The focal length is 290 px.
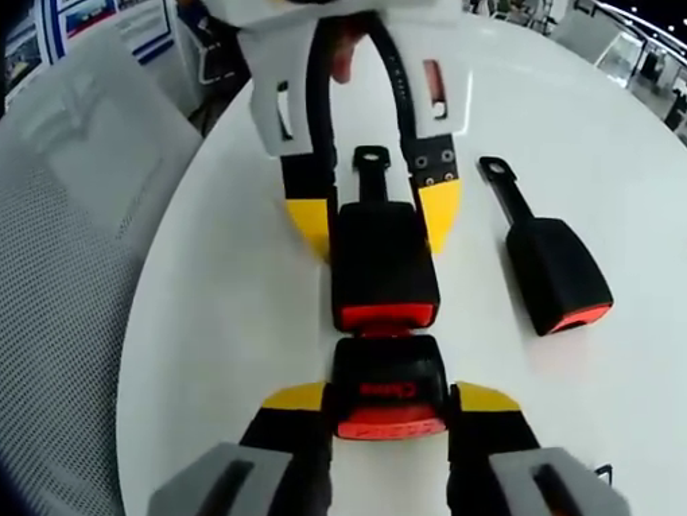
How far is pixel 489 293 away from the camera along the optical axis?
15.2cm

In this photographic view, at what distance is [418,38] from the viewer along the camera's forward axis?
8.5cm

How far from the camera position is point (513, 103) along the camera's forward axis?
295 millimetres

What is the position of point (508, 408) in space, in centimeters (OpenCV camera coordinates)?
(5.5, 5.2, 7.6)

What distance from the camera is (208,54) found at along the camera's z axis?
48.41 inches

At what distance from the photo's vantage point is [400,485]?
10.0cm

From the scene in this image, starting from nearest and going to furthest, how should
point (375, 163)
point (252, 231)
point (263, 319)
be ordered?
point (263, 319)
point (252, 231)
point (375, 163)

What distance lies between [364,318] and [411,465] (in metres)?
0.08

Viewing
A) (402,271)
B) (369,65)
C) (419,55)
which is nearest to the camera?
(419,55)

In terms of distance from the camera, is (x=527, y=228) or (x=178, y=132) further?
(x=178, y=132)

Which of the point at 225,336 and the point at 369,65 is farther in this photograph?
the point at 369,65

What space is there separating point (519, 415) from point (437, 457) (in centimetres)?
5.8

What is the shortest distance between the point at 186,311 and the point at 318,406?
11.6 centimetres

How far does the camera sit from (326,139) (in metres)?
0.12

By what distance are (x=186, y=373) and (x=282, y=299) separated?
0.243ft

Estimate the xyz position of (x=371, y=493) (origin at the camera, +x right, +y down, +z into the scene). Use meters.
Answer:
(0.009, 0.110, 0.100)

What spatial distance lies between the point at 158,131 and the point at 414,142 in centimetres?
24.9

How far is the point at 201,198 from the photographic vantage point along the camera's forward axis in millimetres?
212

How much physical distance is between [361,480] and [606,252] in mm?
242

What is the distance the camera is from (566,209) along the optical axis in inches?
7.32

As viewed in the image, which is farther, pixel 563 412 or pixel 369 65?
pixel 369 65

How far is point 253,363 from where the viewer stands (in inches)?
5.50

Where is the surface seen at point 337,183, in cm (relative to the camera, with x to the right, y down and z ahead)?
(-0.5, -5.5, 20.9)
